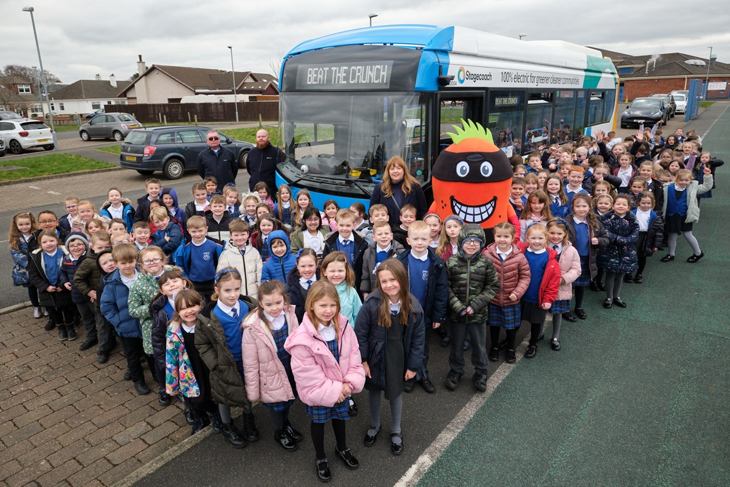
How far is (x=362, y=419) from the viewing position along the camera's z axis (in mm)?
4109

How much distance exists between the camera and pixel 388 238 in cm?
454

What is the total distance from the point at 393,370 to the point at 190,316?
5.15ft

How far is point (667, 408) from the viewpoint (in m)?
4.10

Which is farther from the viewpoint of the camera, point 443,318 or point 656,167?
point 656,167

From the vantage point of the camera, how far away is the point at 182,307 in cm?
353

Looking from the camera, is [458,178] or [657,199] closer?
[458,178]

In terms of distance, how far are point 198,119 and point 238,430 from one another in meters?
44.8

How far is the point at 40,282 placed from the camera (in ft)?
17.9

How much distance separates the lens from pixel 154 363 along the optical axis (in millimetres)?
4332

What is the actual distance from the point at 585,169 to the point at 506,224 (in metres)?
4.20

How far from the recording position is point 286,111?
24.0ft

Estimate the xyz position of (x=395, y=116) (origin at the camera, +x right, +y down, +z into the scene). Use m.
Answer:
(0.40, -1.64, 6.18)

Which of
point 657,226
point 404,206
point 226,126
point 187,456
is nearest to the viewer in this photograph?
point 187,456

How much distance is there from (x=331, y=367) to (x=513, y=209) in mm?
3485

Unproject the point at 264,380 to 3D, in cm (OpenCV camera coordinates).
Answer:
(-74, 101, 354)

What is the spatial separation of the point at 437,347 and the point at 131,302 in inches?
123

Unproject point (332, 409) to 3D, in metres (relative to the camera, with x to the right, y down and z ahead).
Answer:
(-0.23, 1.19, 3.42)

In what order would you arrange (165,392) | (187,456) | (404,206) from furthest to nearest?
(404,206) → (165,392) → (187,456)

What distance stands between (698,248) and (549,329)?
12.9ft

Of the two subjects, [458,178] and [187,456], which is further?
[458,178]

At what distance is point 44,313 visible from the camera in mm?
6164

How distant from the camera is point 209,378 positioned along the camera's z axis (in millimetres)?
3674
